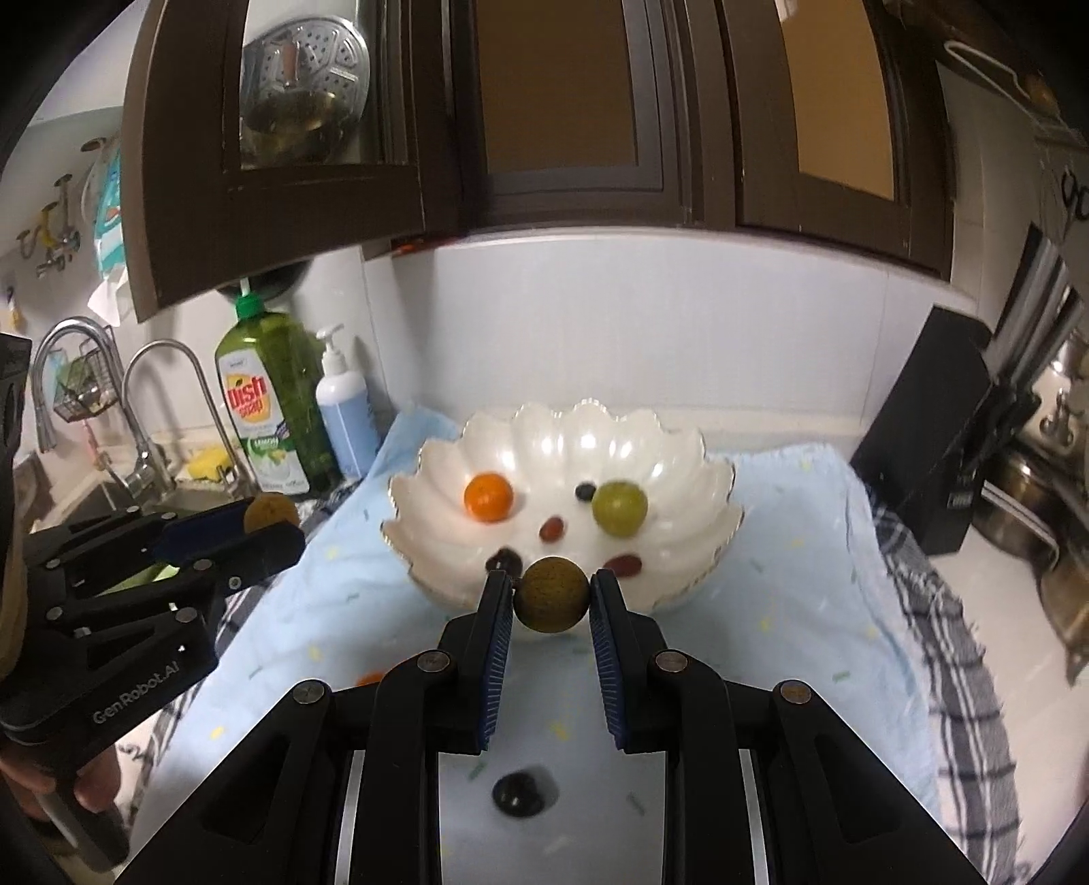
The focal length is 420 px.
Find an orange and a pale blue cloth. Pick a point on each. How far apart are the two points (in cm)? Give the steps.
Orange: pixel (489, 495), depth ≈ 37.1 cm
Pale blue cloth: pixel (800, 600), depth ≈ 28.2 cm
Difference in the image plane ≈ 26.7 cm
Depth difference = 37.1 − 28.2 = 8.9 cm
Distance = √(difference in the image plane² + depth difference²) = √(26.7² + 8.9²) = 28.1 cm
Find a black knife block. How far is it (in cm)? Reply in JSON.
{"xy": [909, 456], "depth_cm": 30.5}
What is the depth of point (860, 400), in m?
0.412
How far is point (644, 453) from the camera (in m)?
0.408
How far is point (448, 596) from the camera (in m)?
0.241
